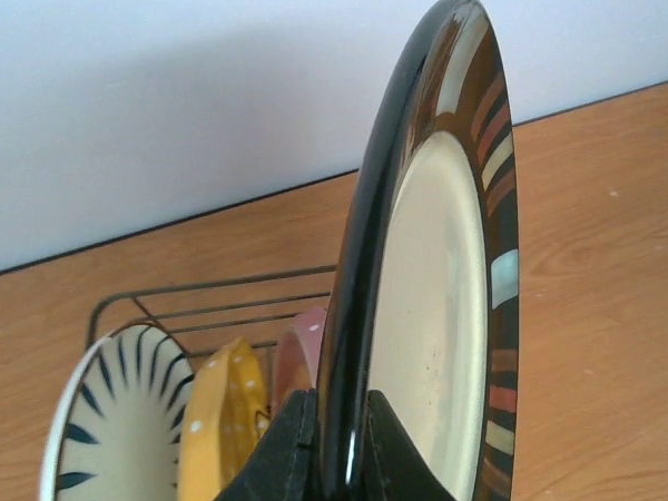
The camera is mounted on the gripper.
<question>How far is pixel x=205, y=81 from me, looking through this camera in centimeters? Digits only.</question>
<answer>37.2</answer>
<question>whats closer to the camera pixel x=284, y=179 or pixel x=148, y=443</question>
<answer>pixel x=148, y=443</answer>
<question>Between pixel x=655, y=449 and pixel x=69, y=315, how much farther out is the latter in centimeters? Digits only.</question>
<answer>7.2</answer>
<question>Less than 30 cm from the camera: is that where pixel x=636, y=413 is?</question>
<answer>No.</answer>
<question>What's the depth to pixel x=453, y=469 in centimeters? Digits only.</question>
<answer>19.1</answer>
